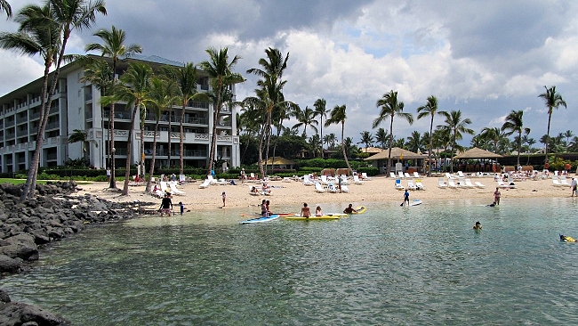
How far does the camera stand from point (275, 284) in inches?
414

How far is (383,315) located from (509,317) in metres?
2.32

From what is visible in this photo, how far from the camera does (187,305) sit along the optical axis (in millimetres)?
9062

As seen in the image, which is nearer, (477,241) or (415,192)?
(477,241)

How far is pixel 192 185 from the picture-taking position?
35.8 metres

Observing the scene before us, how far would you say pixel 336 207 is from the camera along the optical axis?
91.4 ft

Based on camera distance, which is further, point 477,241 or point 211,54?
point 211,54

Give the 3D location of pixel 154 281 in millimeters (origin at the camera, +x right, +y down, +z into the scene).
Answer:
(-3362, 2963, 10805)

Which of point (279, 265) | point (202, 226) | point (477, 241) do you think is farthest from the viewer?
point (202, 226)

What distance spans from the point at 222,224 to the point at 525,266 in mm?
13061

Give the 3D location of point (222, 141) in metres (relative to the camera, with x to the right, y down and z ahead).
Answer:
(-9.36, -3.08, 61.19)

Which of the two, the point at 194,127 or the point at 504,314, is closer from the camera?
the point at 504,314

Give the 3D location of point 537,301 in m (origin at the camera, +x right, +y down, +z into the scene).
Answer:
(5.19, 2.89, 9.04)

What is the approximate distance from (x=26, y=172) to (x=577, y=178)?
2341 inches

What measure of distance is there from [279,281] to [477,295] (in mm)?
4574

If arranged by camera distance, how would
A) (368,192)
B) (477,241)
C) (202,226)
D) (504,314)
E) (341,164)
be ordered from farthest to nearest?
(341,164), (368,192), (202,226), (477,241), (504,314)

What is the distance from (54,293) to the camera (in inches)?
390

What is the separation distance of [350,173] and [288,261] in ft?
129

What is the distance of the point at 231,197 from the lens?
31.0 metres

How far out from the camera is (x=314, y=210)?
87.2ft

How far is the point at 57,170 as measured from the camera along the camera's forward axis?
44562mm

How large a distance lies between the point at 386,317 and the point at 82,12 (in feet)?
71.0

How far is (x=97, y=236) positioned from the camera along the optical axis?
17.6 metres
